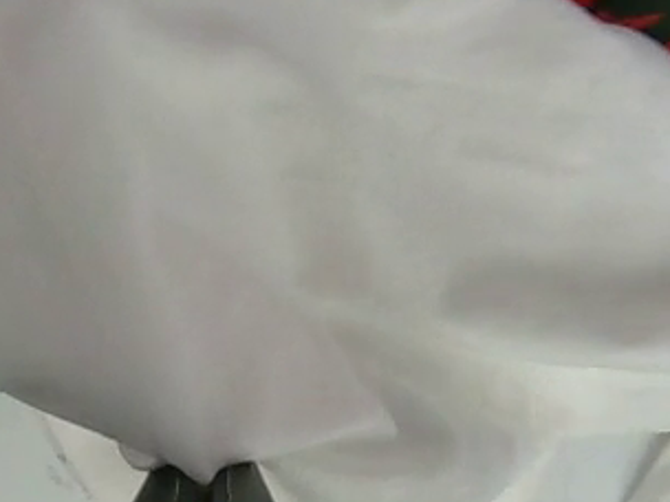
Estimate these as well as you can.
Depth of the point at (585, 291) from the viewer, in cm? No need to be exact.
It's 22cm away.

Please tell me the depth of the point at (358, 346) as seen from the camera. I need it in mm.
Roughly 204mm.

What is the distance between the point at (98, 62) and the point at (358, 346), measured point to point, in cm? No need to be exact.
Just about 9cm.

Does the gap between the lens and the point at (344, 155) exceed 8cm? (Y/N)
Y

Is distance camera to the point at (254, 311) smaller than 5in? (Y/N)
N

